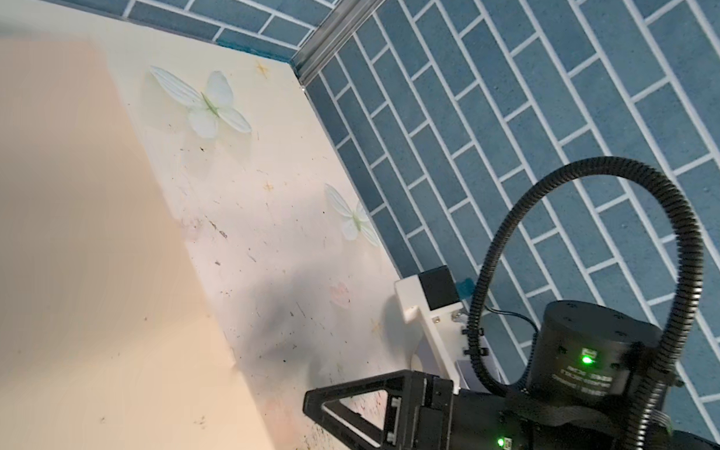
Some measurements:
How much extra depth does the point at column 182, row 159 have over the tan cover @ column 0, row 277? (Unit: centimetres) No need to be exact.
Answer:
15
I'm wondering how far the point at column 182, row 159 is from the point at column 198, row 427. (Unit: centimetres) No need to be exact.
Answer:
23
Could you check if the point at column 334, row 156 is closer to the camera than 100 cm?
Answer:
Yes.
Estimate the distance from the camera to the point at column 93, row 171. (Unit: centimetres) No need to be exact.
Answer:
30
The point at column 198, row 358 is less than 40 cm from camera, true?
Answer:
Yes.
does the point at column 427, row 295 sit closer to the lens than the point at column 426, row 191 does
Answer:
Yes.
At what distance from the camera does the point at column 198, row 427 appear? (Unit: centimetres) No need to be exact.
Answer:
27
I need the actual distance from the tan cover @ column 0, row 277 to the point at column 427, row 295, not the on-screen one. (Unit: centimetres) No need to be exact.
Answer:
28
